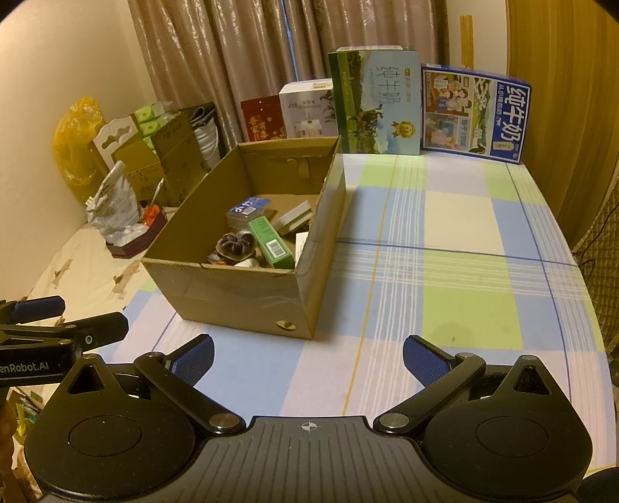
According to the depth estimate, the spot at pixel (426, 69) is 513 mm from the camera.
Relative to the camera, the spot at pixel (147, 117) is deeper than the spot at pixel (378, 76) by 678 mm.
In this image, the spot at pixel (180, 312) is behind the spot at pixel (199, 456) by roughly 356 mm.
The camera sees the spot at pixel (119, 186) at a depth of 1015 mm.
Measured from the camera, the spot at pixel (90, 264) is 1062 mm away.
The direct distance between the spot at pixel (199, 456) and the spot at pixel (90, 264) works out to 1416 mm.
